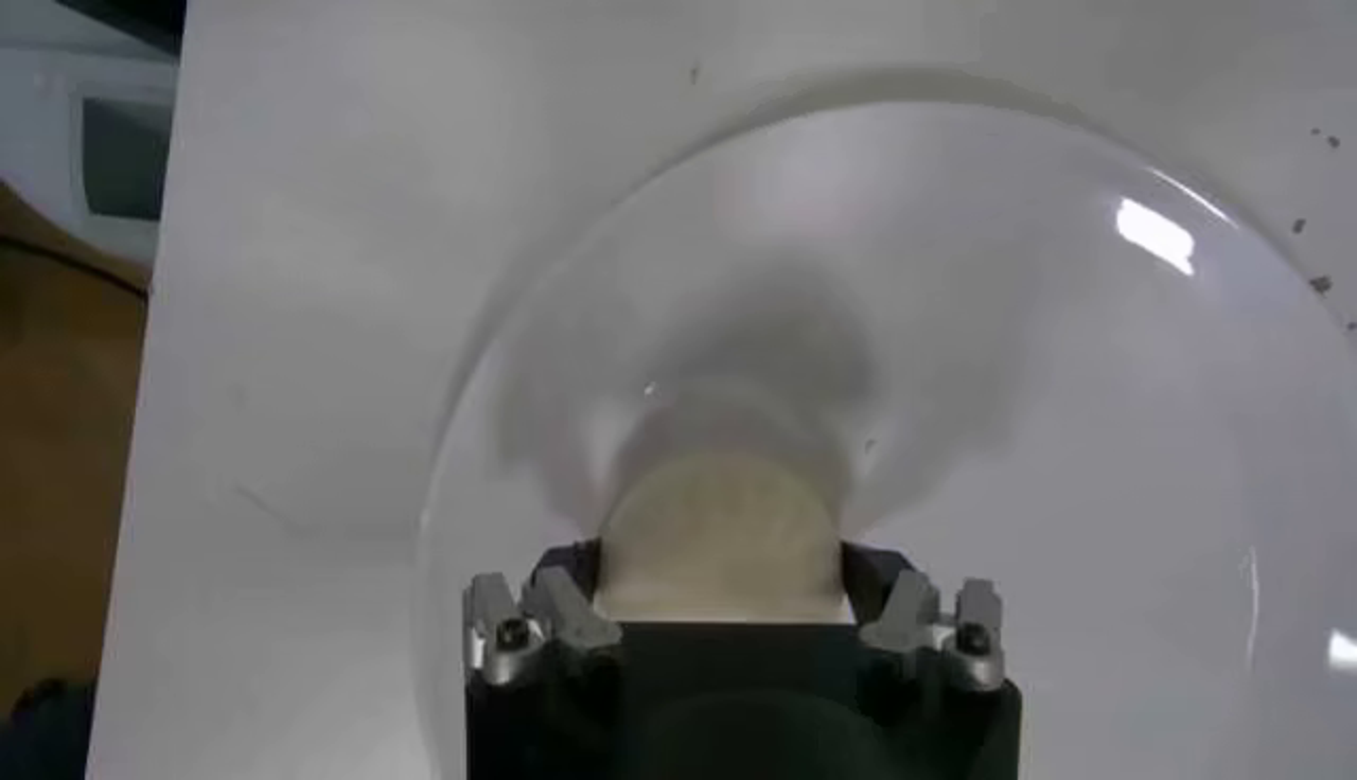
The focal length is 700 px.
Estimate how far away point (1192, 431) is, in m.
0.24
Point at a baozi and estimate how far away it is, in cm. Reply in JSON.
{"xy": [719, 520], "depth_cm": 22.9}
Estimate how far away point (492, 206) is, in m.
0.24
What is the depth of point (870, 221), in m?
0.23
